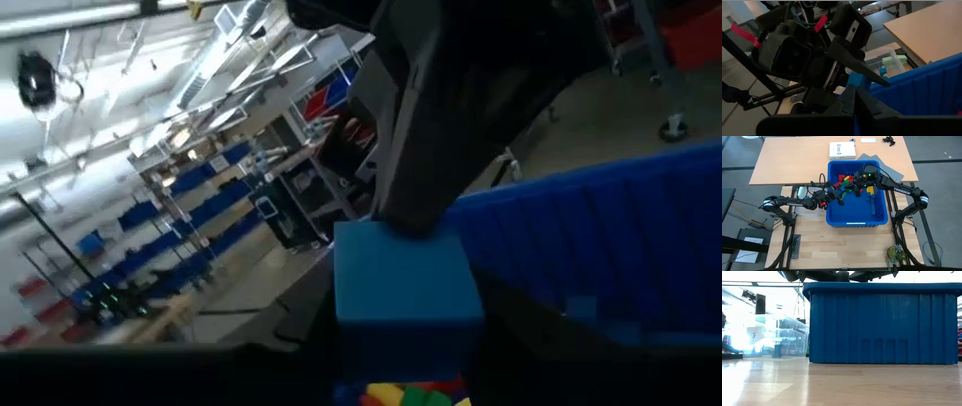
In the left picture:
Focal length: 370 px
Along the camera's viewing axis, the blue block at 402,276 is 3.2 inches out.
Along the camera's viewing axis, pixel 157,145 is 191.5 inches out.
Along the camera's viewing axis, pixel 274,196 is 149.3 inches out.
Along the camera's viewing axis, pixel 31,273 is 142.8 inches out.
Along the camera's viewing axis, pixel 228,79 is 202.5 inches out.
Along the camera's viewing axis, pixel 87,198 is 168.1 inches out.
